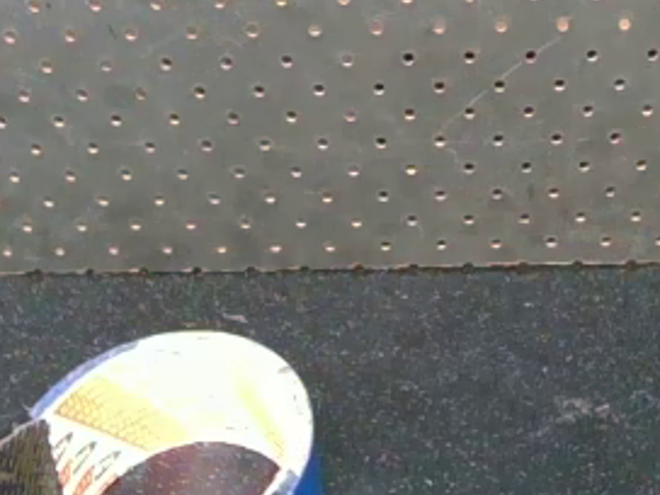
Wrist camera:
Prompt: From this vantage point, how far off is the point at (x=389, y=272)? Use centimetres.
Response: Looks like 38.4 centimetres.

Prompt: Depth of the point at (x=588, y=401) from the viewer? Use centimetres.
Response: About 30.5 centimetres from the camera.

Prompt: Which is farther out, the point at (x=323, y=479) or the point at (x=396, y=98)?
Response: The point at (x=396, y=98).

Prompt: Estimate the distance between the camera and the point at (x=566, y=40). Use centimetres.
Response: 31.9 centimetres.

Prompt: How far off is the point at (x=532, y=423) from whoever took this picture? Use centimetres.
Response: About 30.0 centimetres.

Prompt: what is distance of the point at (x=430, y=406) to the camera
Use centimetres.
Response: The camera is 31.3 centimetres from the point at (x=430, y=406).

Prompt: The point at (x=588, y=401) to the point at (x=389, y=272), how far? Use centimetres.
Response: That's roughly 11.7 centimetres.

